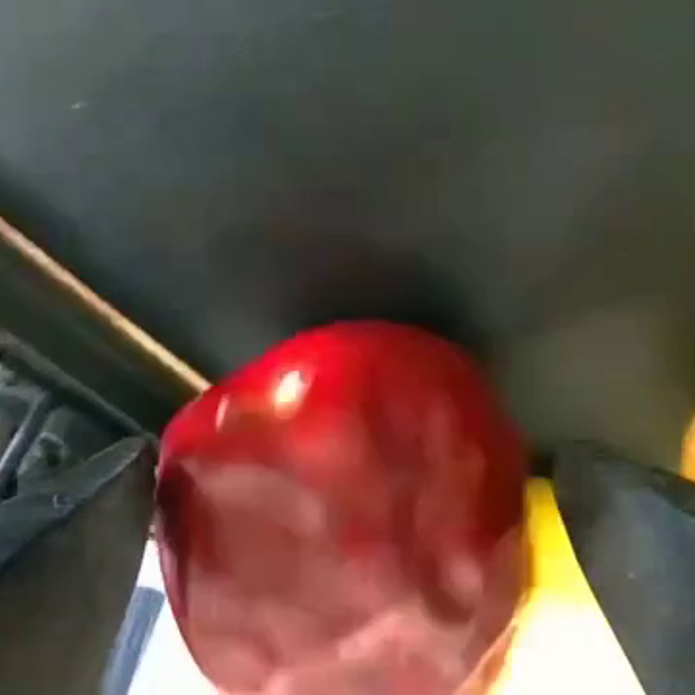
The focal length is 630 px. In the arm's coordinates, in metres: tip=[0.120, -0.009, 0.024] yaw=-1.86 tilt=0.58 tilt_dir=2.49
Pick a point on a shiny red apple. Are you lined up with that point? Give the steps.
Shiny red apple: pixel (342, 506)
Spot straight below the gripper: (358, 462)
Error right in the image ≈ 0.000 m
Error up in the image ≈ 0.010 m, after correcting for the viewing angle (in raw pixels, the point is below the landing spot)
Image right, in the arm's axes = (cos(yaw), sin(yaw)) = (cos(-1.86), sin(-1.86)) = (-0.285, -0.958)
Image up, in the arm's axes = (-sin(yaw), cos(yaw)) = (0.958, -0.285)
Move = error right * image right + error up * image up = 0.000 * (-0.285, -0.958) + 0.010 * (0.958, -0.285) = (0.010, -0.003) m
Target = tip + move = (0.120, -0.009) + (0.010, -0.003) = (0.130, -0.012) m
Length of the move = sqrt(0.010^2 + (-0.003)^2) = 0.010 m
Lined up (within 0.02 m)? 0.010 < 0.02, so yes
